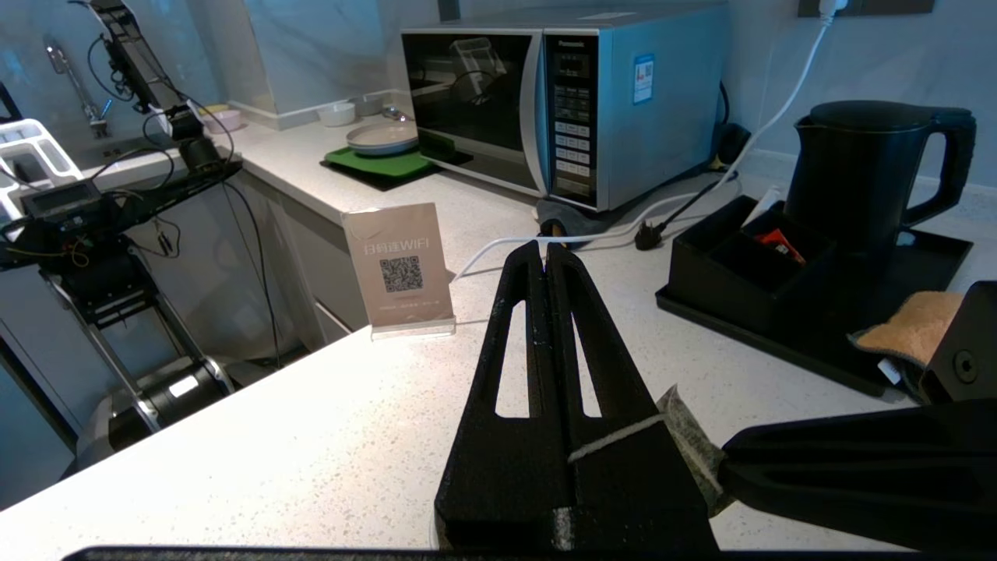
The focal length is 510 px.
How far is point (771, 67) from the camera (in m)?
0.817
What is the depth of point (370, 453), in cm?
46.1
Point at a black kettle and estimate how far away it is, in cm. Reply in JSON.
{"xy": [863, 137], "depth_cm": 54.0}
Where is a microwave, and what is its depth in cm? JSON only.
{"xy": [565, 94], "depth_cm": 71.7}
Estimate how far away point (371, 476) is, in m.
0.440
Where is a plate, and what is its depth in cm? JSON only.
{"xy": [382, 139], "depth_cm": 115.7}
